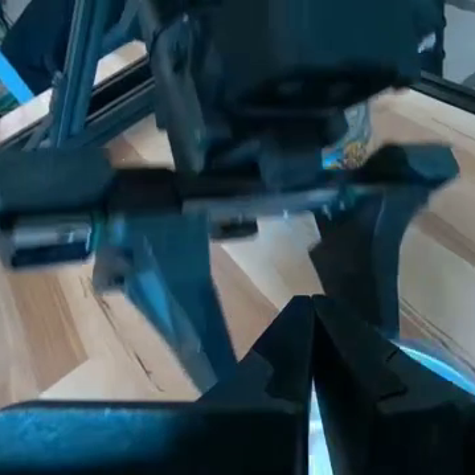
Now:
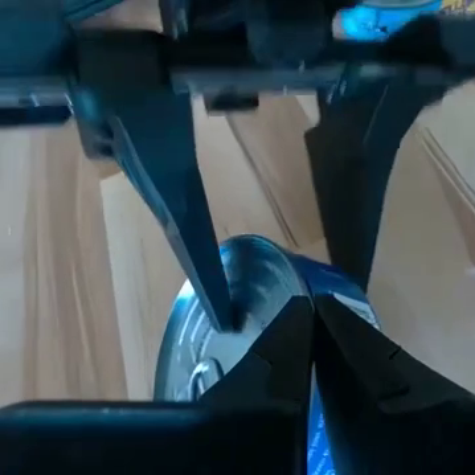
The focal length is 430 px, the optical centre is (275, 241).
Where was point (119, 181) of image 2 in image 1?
[64, 384]
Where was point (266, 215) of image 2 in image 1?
hidden
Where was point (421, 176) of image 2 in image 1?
hidden
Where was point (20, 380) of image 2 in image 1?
out of view
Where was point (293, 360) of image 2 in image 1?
on the gripper
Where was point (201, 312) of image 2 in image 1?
out of view
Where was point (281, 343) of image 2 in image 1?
on the gripper
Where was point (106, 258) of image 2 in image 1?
out of view
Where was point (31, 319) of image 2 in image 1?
out of view
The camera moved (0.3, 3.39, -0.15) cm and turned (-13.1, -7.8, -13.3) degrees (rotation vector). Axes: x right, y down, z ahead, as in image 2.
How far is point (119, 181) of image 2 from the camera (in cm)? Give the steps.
Match in image 1: (64, 384)
Lens distortion: small
Corrected for the turn = (64, 384) rotated by (13.1, 7.8, 13.3) degrees = (124, 236)
Parallax in y = 236 - 181 = 55 px
Pixels from centre = 236 - 241 = -5 px
Depth = (focal length * move down - pixels from centre * move ahead) / parallax = (430 * 3.39 - (-5) * (-0.15)) / 55 = (1457.7 - 0.75) / 55 = 1456.95 / 55 = 26.5 cm
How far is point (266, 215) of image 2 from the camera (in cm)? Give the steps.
Match in image 1: hidden, so can't triangulate
Depth by eye ~ 22.2 cm
